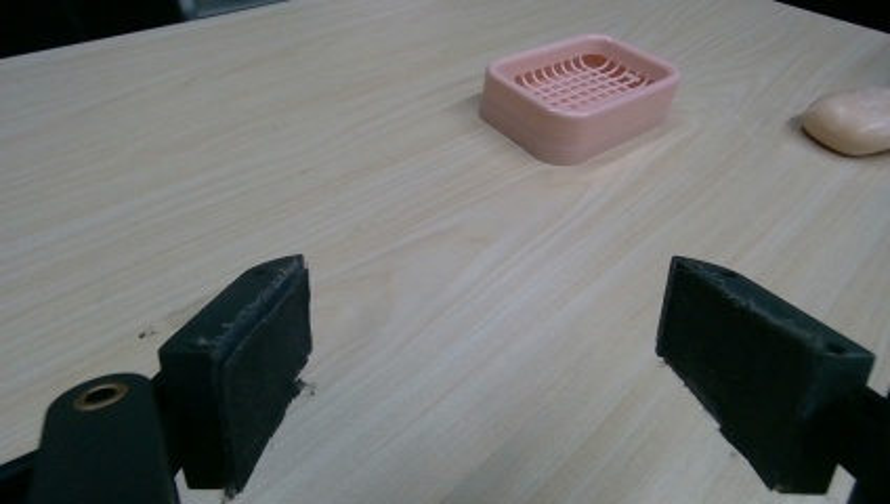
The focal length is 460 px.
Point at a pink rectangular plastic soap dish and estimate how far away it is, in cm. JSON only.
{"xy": [576, 93], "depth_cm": 30.7}
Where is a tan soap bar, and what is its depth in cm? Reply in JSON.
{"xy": [849, 116], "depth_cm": 29.9}
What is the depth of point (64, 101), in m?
0.304
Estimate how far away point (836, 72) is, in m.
0.396
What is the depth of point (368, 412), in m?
0.174
